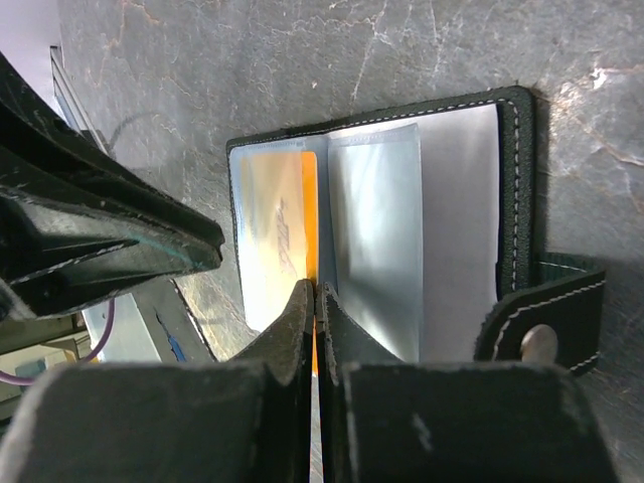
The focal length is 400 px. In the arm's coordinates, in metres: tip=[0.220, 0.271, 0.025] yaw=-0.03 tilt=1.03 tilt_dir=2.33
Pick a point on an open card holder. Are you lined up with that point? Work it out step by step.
Open card holder: pixel (514, 181)
Where the gripper would land, going straight down: (346, 279)
Gap right in the image ≈ 0.066 m
Gap up in the image ≈ 0.043 m
Image right, in the arm's axes = (cos(yaw), sin(yaw)) = (cos(-0.03), sin(-0.03)) = (1.000, -0.030)
Image up, in the arm's axes = (-sin(yaw), cos(yaw)) = (0.030, 1.000)
Move = gap right × image right + gap up × image up = 0.066 × (1.000, -0.030) + 0.043 × (0.030, 1.000) = (0.067, 0.041) m
New position = tip + move = (0.220, 0.271) + (0.067, 0.041) = (0.287, 0.312) m
Length of the move = √(0.067² + 0.041²) = 0.079 m
Lined up (within 0.02 m)? 0.079 ≥ 0.02, so no
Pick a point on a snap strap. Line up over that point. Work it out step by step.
Snap strap: pixel (542, 308)
Where the gripper would land, going straight down: (346, 279)
Gap right in the image ≈ 0.082 m
Gap up in the image ≈ 0.019 m (as if seen from straight overhead; perspective puts the point's pixel below the landing spot)
Image right, in the arm's axes = (cos(yaw), sin(yaw)) = (cos(-0.03), sin(-0.03)) = (1.000, -0.030)
Image up, in the arm's axes = (-sin(yaw), cos(yaw)) = (0.030, 1.000)
Move = gap right × image right + gap up × image up = 0.082 × (1.000, -0.030) + 0.019 × (0.030, 1.000) = (0.083, 0.017) m
New position = tip + move = (0.220, 0.271) + (0.083, 0.017) = (0.303, 0.288) m
Length of the move = √(0.083² + 0.017²) = 0.085 m
Lined up to begin with (within 0.02 m)? 0.085 ≥ 0.02, so no
